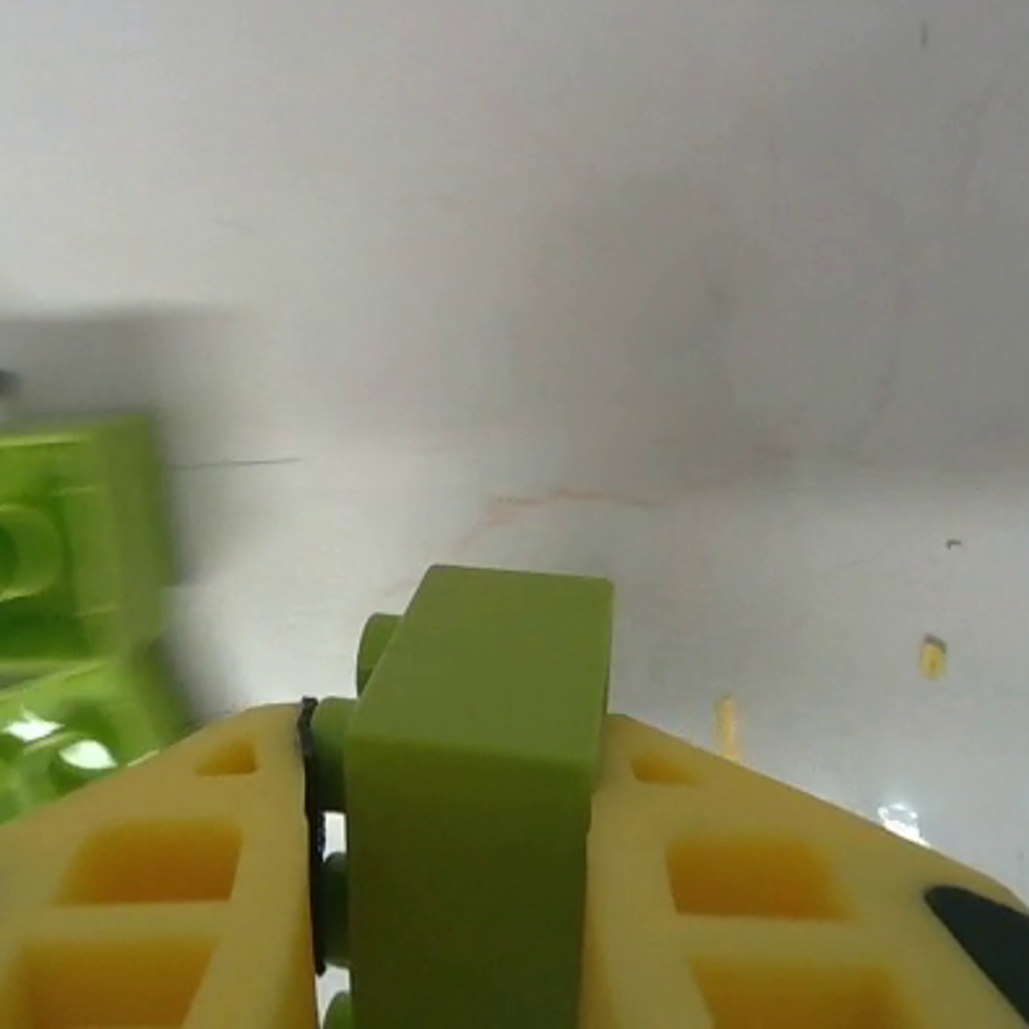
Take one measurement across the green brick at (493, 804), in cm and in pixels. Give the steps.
Real size ≈ 1.7 cm
Edges: (348, 793), (587, 812)
Size in the image = √((587 - 348)² + (812 - 793)²) = 240 px
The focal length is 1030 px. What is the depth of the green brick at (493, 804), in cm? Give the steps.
Depth = focal length · real size / size in the image = 1030 · 1.7 / 240 = 7.3 cm
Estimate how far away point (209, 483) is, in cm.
15.2
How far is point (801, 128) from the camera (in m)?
0.132
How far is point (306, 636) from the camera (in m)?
0.153
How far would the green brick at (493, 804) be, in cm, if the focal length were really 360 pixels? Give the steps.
Depth = focal length · real size / size in the image = 360 · 1.7 / 240 = 2.5 cm
